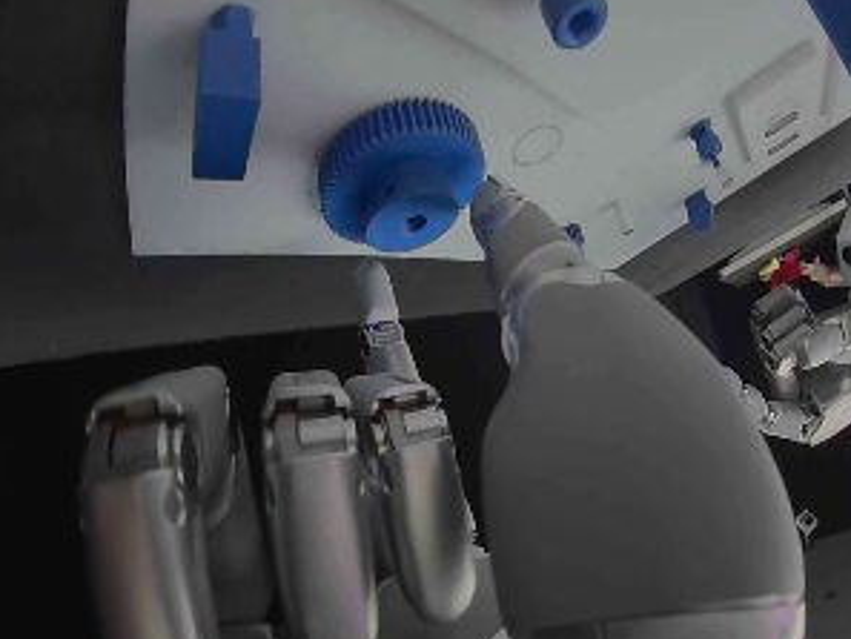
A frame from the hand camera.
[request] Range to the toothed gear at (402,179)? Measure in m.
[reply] Measured from the camera, the toothed gear at (402,179) is 0.114 m away.
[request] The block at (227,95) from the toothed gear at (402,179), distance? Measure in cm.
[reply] distance from the block at (227,95) to the toothed gear at (402,179) is roughly 6.2 cm
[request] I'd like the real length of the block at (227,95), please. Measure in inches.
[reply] Based on the photo, the length of the block at (227,95) is estimated at 1.2 in.
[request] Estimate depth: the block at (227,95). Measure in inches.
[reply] The camera is separated from the block at (227,95) by 2.2 in.
